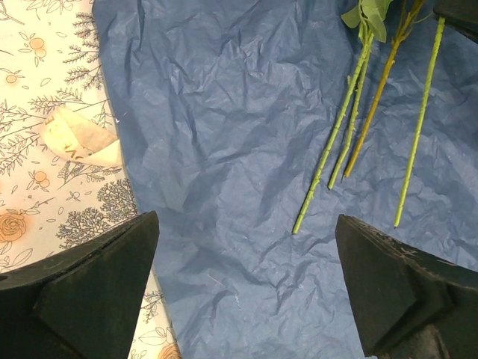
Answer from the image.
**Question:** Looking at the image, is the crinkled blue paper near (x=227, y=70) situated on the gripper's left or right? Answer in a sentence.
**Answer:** The side of the gripper that the crinkled blue paper near (x=227, y=70) is on is the left.

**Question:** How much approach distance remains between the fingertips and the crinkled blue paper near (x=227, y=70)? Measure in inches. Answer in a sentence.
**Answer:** Looking down the gripper's axis, the fingertips are behind the crinkled blue paper near (x=227, y=70) by 9.0 in.

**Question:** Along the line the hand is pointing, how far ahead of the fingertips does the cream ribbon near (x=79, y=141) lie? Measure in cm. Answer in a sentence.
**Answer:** The forward distance from the fingertips along the tool axis to the cream ribbon near (x=79, y=141) is 14.6 cm.

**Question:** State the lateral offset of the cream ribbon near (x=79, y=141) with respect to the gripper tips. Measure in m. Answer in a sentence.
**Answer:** The arm's lateral step to align the jaws with the cream ribbon near (x=79, y=141) is 0.164 m left.

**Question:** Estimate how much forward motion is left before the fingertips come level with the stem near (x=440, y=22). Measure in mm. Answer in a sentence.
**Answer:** Depth-wise, along the approach, the stem near (x=440, y=22) lies in front of the fingers by 245 mm.

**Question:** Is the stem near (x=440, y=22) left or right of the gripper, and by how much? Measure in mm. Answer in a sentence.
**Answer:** For the fingers to line up with the stem near (x=440, y=22), the hand should shift 190 mm right.

